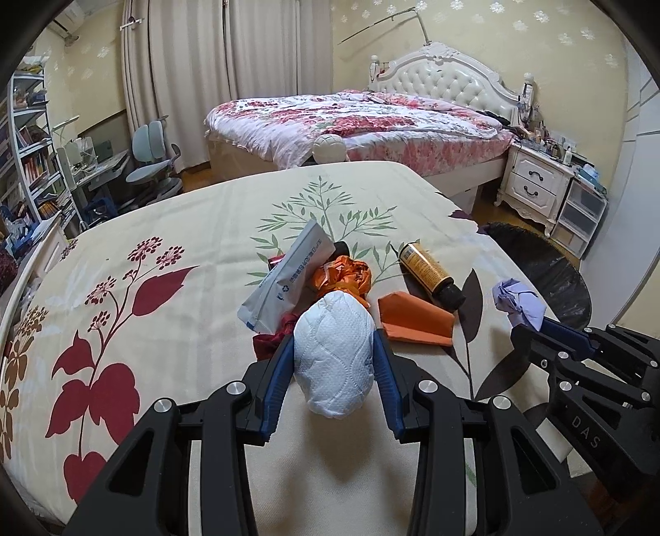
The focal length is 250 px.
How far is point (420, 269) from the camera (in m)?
0.21
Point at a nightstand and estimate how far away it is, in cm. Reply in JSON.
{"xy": [535, 183], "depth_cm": 129.8}
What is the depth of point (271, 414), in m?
0.07
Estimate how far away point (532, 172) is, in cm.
127.6
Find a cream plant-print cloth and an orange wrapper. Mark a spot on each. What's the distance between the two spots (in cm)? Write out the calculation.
Cream plant-print cloth: pixel (134, 320), depth ≈ 18.9 cm
Orange wrapper: pixel (345, 274), depth ≈ 17.9 cm
Offset in the image plane ≈ 20.7 cm
Depth offset = 18.9 - 17.9 = 1.0 cm
Total distance = √(offset in the image plane² + depth offset²) = √(20.7² + 1.0²) = 20.7 cm
